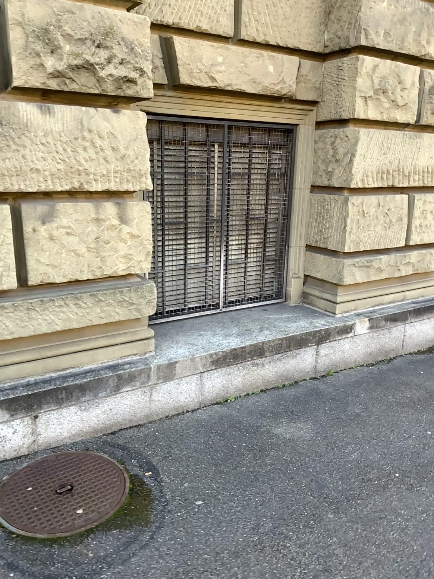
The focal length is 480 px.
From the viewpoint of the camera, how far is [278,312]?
4117mm

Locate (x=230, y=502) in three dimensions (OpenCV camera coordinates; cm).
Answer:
(7, 110, 241)

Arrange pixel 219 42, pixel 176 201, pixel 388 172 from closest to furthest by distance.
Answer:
pixel 219 42, pixel 176 201, pixel 388 172

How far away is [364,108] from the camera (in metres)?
3.71

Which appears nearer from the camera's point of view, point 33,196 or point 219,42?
point 33,196

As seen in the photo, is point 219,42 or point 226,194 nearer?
point 219,42

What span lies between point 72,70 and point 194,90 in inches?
40.8

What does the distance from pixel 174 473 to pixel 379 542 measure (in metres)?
1.07

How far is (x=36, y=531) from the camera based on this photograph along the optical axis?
2.13 meters

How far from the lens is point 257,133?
3.87m

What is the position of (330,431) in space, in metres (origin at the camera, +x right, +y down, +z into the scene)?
(0.74, 0.96, 3.11)

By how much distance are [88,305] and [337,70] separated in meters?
2.63

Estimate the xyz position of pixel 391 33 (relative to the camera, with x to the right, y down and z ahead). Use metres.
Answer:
(1.35, -1.92, 3.70)

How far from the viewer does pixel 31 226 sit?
257 cm

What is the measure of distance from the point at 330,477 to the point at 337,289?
1792mm

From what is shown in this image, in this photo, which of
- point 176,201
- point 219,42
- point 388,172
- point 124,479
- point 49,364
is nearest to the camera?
point 124,479

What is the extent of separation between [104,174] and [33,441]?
154 cm

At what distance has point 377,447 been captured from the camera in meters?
2.94

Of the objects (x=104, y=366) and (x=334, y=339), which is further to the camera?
(x=334, y=339)

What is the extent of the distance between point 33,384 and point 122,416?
59 cm

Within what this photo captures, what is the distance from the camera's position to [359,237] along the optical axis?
3.96 meters

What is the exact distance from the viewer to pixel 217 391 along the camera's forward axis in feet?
10.9

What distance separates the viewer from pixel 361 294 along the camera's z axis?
416 cm
